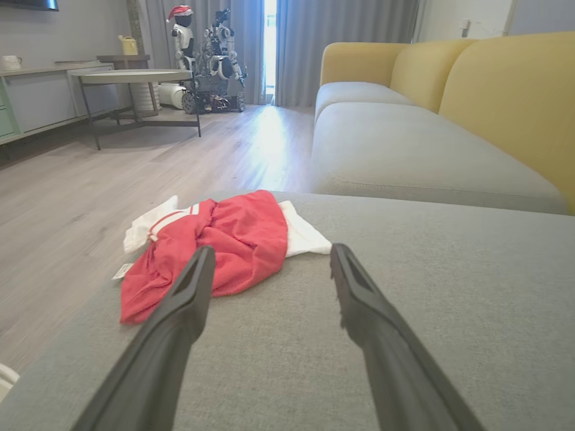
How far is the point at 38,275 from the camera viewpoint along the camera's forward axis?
0.85 metres

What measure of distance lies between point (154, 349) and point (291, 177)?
1.60 metres

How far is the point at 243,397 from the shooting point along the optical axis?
0.685 feet

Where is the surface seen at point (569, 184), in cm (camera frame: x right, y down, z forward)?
(67.2, -7.4, 71.0)

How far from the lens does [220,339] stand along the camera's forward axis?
0.25 meters

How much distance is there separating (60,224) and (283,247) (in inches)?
47.46

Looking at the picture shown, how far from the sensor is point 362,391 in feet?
0.70

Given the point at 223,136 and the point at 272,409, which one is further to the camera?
the point at 223,136

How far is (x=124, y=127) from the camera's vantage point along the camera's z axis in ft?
7.19

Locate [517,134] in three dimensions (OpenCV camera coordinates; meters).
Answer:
(0.705, -0.247, 0.925)

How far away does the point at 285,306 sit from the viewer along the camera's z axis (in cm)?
27.9

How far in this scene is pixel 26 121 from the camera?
170.6 centimetres

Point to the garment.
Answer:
(223,245)

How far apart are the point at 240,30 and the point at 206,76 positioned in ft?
2.40

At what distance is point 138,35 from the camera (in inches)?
116.89

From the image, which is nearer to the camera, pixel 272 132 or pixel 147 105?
pixel 272 132

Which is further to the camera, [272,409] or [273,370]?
[273,370]

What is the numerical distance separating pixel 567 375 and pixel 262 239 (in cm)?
28.5
